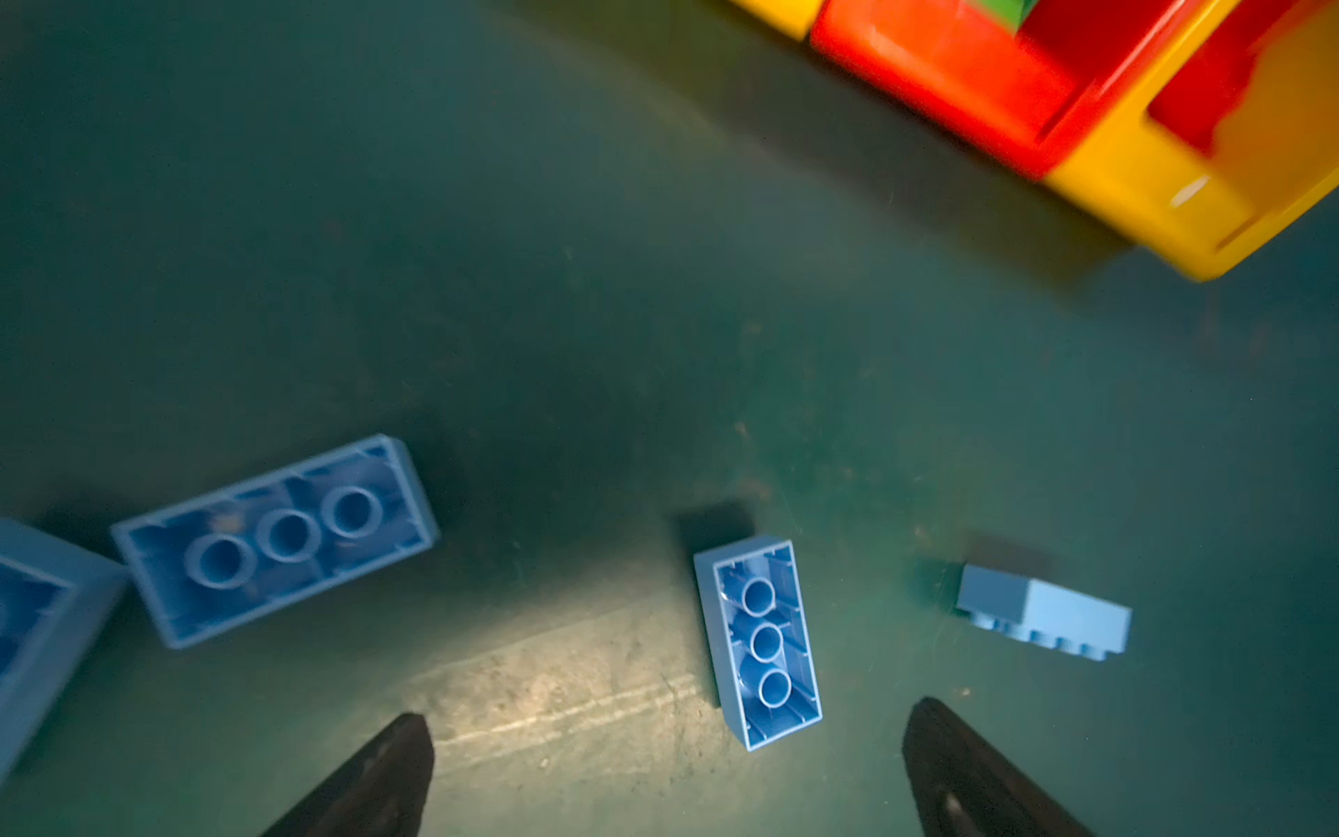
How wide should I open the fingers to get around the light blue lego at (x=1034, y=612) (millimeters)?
25 mm
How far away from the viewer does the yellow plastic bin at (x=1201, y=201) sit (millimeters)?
205 mm
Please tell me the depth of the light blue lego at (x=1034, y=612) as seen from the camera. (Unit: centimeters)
19.6 cm
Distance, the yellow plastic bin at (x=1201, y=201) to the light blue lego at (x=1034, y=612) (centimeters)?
18.4 cm
